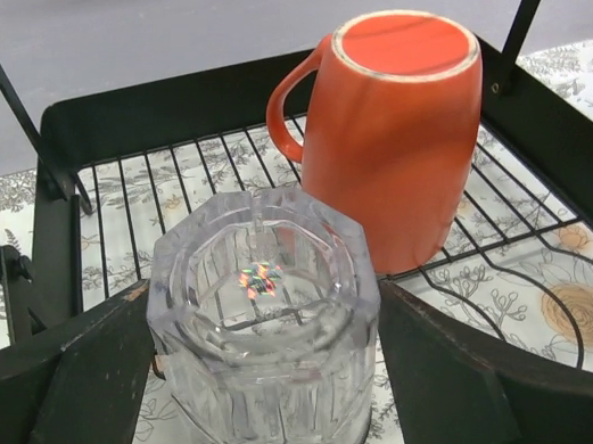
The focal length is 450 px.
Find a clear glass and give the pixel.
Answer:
(263, 336)

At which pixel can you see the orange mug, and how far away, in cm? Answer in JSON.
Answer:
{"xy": [400, 130], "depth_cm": 17.4}

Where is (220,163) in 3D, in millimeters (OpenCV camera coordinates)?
(-55, -42, 323)

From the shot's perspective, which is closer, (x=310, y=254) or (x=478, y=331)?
(x=478, y=331)

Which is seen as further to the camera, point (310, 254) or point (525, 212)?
point (525, 212)

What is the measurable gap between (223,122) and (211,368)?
0.740 feet

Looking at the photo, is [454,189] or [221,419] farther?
[454,189]

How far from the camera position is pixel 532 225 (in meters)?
0.280

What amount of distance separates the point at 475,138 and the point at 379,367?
11.8cm

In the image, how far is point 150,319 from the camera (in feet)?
0.388

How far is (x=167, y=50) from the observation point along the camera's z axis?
1.066 ft

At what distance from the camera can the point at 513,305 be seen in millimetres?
248

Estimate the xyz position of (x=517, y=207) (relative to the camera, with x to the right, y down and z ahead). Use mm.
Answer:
(140, -9, 291)

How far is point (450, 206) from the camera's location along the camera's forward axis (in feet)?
0.693

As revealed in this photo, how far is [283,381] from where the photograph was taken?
0.374ft

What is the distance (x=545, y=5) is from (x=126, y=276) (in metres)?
0.426

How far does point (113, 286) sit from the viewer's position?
256mm

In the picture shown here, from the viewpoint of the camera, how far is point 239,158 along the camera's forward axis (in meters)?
0.326

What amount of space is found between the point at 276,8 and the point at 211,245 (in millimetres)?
254
